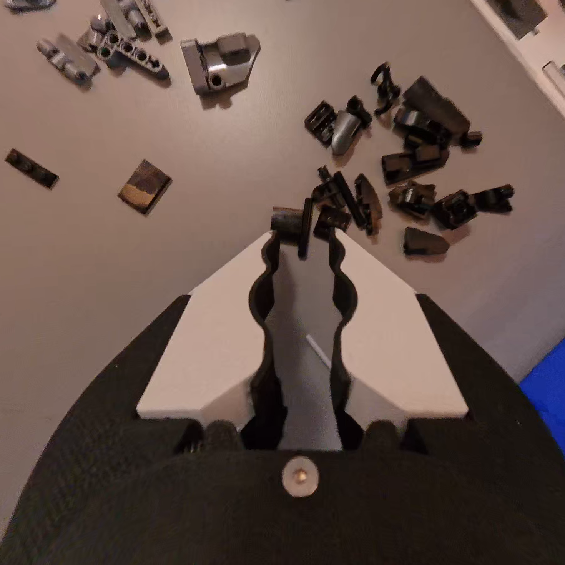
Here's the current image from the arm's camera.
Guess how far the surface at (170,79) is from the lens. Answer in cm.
16.3
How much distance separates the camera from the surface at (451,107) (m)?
0.151
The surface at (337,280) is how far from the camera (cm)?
10.7
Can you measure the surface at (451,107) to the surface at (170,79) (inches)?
5.9
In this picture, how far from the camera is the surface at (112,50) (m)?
0.155
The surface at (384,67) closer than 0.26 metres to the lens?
Yes
